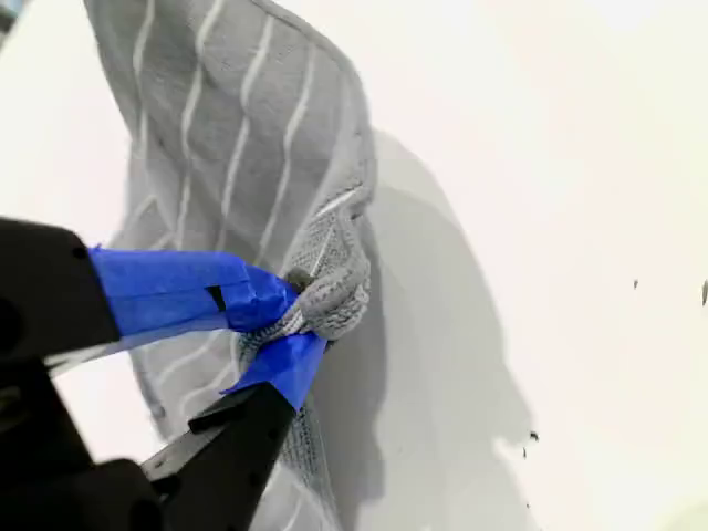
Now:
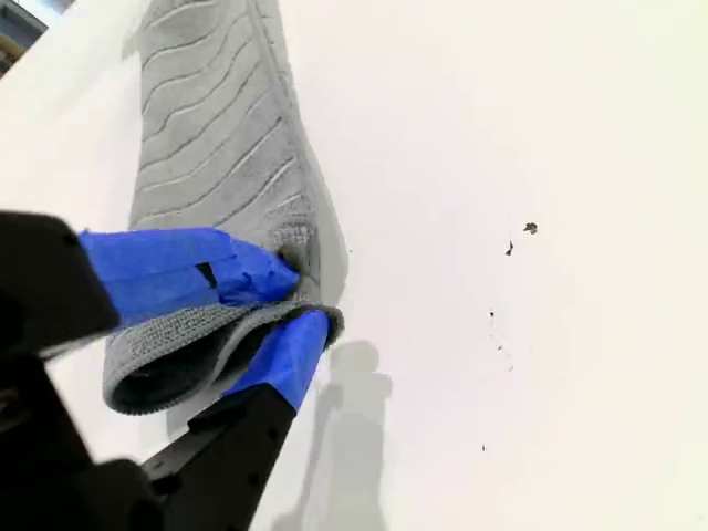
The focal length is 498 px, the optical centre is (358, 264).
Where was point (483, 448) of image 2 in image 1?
out of view
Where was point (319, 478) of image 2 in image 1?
out of view
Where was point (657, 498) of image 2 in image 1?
out of view
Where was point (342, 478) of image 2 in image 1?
out of view
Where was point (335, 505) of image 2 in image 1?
out of view
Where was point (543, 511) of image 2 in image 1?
out of view
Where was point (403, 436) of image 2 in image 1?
out of view
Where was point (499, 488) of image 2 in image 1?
out of view
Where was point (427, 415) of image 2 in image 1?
out of view
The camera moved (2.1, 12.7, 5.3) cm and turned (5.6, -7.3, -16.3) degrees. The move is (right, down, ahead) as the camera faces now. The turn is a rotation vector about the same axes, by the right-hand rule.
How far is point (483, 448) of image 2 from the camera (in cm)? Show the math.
Same point in image 1: out of view, so can't triangulate
Estimated depth ≈ 13.8 cm
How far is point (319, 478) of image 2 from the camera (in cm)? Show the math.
Same point in image 1: out of view, so can't triangulate
Estimated depth ≈ 16.0 cm
